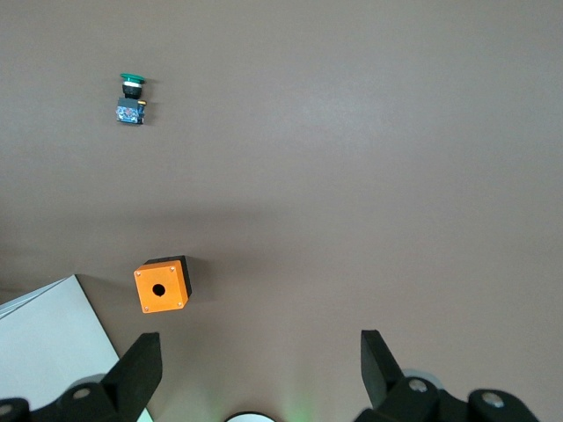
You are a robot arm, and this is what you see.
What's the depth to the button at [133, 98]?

That's 56.7 cm.

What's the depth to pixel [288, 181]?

That's 61.1 cm.

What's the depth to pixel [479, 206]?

That's 62.4 cm.

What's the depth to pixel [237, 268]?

That's 63.8 cm.

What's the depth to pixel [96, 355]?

That's 60.1 cm.

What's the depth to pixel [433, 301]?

That's 65.7 cm.

